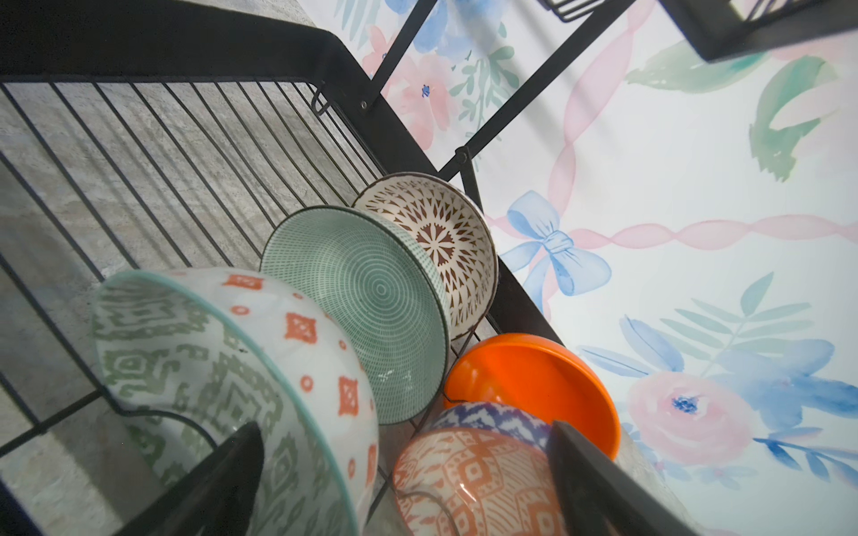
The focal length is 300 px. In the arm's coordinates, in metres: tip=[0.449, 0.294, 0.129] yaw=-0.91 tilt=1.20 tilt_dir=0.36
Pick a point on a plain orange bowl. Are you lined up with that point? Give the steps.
Plain orange bowl: pixel (519, 371)
Spot straight below the gripper: (385, 443)
Offset right in the picture ~ 0.139 m
Offset up in the picture ~ 0.057 m
Picture right, in the arm's axes = (cos(yaw), sin(yaw)) = (cos(-0.91), sin(-0.91)) = (0.614, -0.790)
Picture up, in the arm's axes = (-sin(yaw), cos(yaw)) = (0.790, 0.614)
Move = offset right * picture right + offset up * picture up = 0.139 * (0.614, -0.790) + 0.057 * (0.790, 0.614) = (0.130, -0.075) m
Target = tip + move = (0.449, 0.294) + (0.130, -0.075) = (0.579, 0.219) m
Distance to move = sqrt(0.130**2 + (-0.075)**2) = 0.150 m
Lined up (within 0.02 m)? 0.150 >= 0.02, so no
